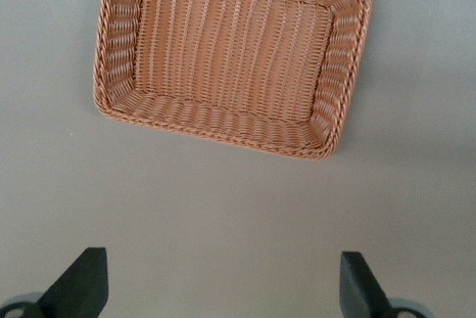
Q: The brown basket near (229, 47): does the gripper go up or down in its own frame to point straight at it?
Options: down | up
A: up
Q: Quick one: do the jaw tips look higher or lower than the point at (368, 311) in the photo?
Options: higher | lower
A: higher
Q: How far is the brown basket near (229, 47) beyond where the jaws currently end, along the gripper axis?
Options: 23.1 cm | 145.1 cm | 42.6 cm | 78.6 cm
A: 42.6 cm
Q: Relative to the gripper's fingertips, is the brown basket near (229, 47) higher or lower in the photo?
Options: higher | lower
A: higher
